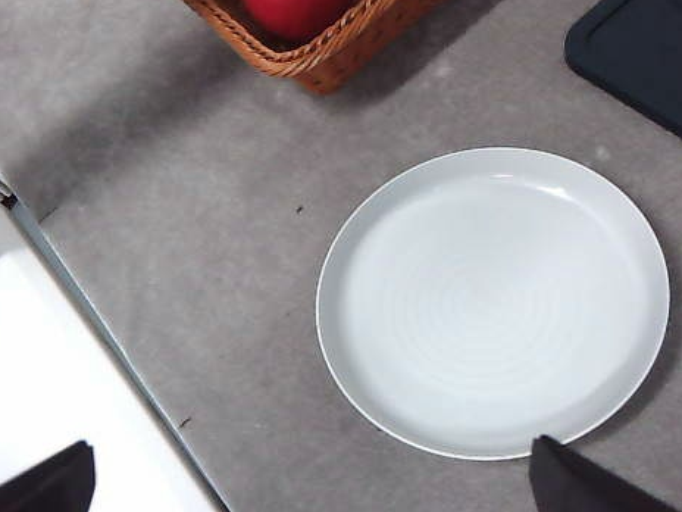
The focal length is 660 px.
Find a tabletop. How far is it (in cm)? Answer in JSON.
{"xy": [200, 214], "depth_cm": 47.6}
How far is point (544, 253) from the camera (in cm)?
37.5
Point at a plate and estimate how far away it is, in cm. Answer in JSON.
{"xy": [493, 303], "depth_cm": 37.3}
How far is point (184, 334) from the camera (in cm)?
43.8
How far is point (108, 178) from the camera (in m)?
0.52
